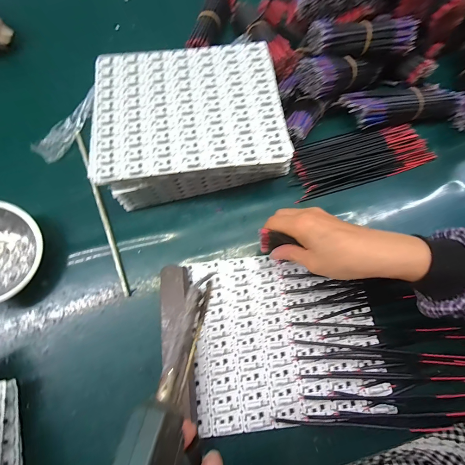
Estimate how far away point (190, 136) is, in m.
0.347
